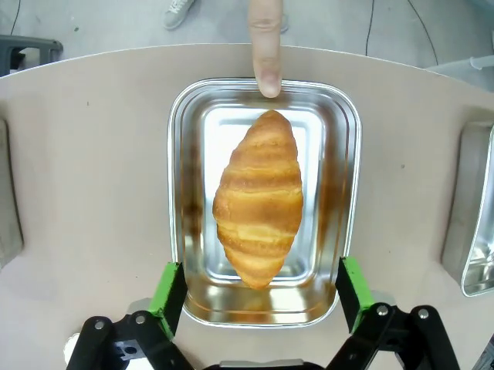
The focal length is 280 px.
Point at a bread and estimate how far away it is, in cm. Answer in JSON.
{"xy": [258, 202], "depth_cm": 19.1}
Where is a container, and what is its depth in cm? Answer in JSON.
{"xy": [213, 112], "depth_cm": 21.9}
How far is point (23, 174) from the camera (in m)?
0.236
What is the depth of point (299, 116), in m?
0.219
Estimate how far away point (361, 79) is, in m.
0.216
